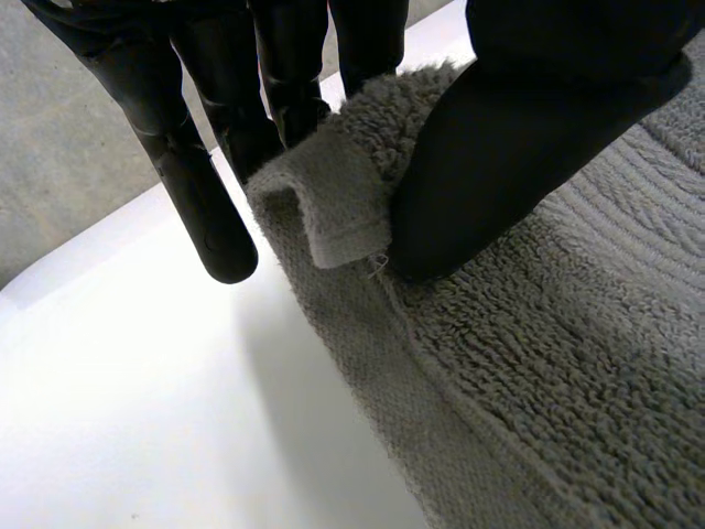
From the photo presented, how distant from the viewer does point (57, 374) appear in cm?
25.6

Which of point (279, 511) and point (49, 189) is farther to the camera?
point (49, 189)

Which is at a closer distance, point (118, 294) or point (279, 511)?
point (279, 511)

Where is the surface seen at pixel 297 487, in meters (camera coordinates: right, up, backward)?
(-0.016, -0.064, -0.126)

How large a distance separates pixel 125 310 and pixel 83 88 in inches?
12.35

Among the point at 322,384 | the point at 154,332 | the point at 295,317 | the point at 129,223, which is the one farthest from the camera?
the point at 129,223

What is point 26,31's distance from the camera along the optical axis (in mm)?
420

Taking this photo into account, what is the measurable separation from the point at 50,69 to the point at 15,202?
0.499 feet

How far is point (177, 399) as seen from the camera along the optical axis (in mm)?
183

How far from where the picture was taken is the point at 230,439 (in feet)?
0.498

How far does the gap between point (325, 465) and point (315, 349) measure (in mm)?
48

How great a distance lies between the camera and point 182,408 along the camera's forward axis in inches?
7.00

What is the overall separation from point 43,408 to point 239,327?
129 millimetres

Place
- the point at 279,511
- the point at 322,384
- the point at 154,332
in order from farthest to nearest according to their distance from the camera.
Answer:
1. the point at 154,332
2. the point at 322,384
3. the point at 279,511

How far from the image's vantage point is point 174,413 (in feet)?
0.581

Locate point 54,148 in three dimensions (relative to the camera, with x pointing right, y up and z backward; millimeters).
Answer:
(-329, 132, -471)

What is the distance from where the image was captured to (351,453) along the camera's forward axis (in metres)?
0.126

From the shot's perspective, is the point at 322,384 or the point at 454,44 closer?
the point at 322,384

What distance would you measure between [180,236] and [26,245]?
0.984 feet

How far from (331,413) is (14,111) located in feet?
1.657

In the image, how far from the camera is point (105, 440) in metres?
0.186

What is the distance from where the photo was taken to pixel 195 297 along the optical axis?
0.247 m

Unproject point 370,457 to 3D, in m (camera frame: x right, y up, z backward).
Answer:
(0.005, -0.054, -0.122)
